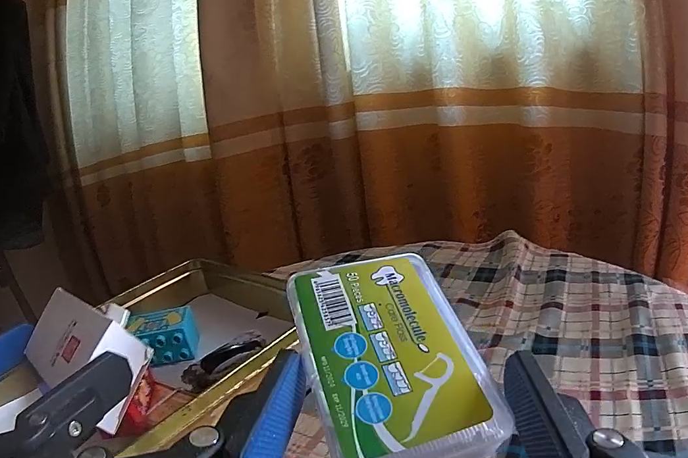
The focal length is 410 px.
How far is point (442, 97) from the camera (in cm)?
63.6
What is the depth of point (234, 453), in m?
0.067
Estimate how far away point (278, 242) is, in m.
0.834
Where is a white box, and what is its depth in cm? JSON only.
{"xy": [70, 332], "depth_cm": 12.2}
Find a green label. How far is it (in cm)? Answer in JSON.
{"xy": [399, 385], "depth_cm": 10.7}
